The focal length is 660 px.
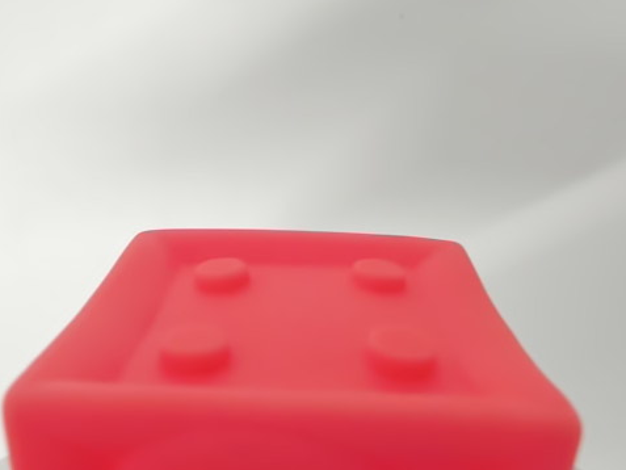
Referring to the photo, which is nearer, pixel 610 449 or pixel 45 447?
pixel 45 447

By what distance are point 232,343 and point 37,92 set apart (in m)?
0.16

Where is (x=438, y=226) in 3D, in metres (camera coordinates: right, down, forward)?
(0.042, -0.003, 0.223)

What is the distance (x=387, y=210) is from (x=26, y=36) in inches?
4.94

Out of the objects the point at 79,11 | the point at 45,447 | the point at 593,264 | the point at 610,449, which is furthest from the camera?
the point at 610,449

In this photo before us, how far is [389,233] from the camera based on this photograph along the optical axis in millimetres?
223

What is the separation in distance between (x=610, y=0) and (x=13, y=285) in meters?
0.21

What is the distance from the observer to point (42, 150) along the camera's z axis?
0.21m

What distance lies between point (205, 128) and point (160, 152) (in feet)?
0.06

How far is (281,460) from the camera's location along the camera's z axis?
7.0 centimetres

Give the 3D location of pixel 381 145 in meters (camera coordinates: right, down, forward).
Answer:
(0.022, -0.029, 0.215)

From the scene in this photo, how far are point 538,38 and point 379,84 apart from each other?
50 millimetres

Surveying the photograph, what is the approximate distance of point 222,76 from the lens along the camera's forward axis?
0.21m

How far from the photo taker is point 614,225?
0.734 feet

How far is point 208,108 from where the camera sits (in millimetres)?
211

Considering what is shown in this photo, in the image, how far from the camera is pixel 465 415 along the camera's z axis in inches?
2.77

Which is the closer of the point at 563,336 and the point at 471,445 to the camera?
the point at 471,445

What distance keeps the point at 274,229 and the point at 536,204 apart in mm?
87

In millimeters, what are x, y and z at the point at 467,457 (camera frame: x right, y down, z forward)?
(16, 24, 71)

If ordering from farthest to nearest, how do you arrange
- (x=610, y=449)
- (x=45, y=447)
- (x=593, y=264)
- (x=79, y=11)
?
1. (x=610, y=449)
2. (x=593, y=264)
3. (x=79, y=11)
4. (x=45, y=447)

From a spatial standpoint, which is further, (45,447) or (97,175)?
(97,175)

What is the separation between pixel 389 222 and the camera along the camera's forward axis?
0.729 ft

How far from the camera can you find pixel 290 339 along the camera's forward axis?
8.0cm
